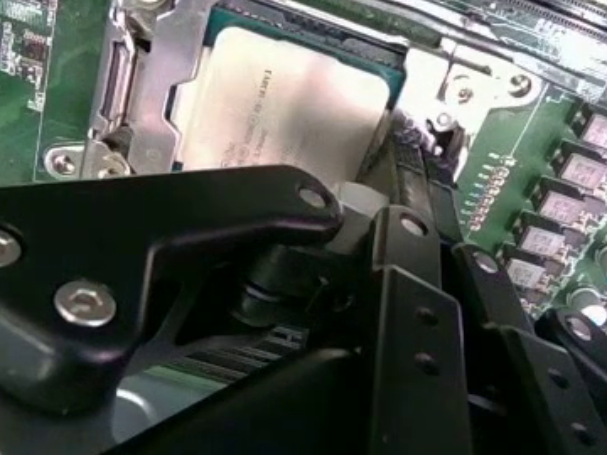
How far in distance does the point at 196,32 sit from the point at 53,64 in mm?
37

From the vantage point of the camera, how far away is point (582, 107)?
0.148 meters

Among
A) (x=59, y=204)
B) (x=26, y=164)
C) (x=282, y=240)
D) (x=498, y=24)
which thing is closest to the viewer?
(x=59, y=204)

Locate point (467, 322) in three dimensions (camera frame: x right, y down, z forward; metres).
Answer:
(0.026, 0.015, 0.106)

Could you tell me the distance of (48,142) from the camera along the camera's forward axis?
165mm

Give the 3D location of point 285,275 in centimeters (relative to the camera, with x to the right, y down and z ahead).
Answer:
(-0.3, 0.8, 10.8)

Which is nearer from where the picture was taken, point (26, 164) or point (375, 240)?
point (375, 240)

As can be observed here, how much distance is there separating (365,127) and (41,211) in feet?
0.270

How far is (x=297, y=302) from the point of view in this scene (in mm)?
110

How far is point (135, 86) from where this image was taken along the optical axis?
149 mm

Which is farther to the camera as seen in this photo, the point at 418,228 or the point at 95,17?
the point at 95,17

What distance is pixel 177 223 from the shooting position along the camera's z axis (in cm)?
9.1

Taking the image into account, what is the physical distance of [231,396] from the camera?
0.246 feet

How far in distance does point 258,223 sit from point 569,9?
85mm

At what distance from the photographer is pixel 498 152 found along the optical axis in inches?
6.14

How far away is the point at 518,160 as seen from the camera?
156 millimetres

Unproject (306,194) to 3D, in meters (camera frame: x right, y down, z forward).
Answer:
(0.001, -0.005, 0.112)

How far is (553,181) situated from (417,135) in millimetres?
35

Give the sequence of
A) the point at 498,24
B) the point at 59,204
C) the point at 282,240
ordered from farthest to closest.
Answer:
1. the point at 498,24
2. the point at 282,240
3. the point at 59,204

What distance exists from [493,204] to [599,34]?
47mm

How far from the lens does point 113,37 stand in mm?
144

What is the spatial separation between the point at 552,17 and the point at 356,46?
0.138 ft

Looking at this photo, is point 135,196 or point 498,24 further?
point 498,24
